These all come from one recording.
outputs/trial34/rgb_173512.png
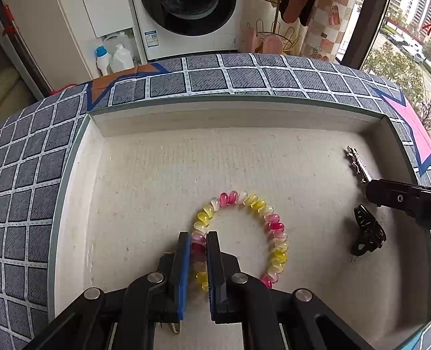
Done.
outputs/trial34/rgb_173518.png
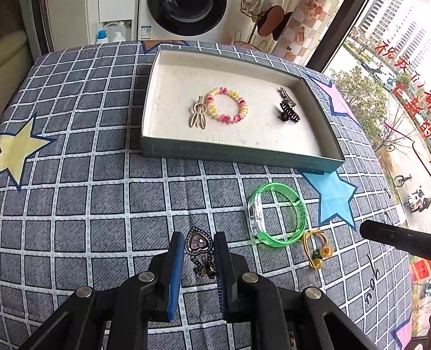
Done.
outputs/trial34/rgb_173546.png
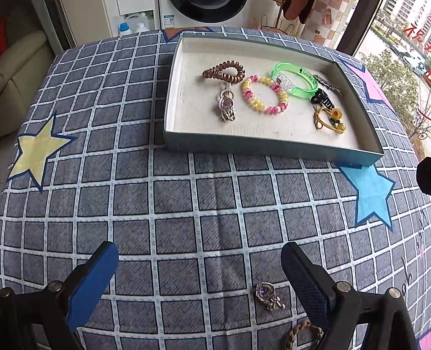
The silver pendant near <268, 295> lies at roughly 16.2 centimetres from the camera.
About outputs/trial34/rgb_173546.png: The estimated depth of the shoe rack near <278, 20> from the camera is 106.1 centimetres.
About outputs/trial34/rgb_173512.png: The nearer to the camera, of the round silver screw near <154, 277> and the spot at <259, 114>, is the round silver screw near <154, 277>.
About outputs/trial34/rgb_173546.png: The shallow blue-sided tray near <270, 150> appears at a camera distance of 21.2 centimetres.
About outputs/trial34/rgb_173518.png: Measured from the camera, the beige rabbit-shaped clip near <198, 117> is 26.7 centimetres away.
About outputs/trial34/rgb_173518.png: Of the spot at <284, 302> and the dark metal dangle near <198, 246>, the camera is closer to the spot at <284, 302>.
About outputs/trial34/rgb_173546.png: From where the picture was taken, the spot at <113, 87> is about 25.7 centimetres away.
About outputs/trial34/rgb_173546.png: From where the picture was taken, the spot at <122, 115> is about 23.4 centimetres away.
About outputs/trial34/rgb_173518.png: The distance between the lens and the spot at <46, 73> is 25.5 centimetres.
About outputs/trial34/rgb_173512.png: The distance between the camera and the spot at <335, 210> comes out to 13.9 centimetres.
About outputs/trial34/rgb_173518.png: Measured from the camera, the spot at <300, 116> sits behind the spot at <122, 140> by 11.0 centimetres.
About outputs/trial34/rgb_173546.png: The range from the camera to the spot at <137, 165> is 20.7 centimetres.
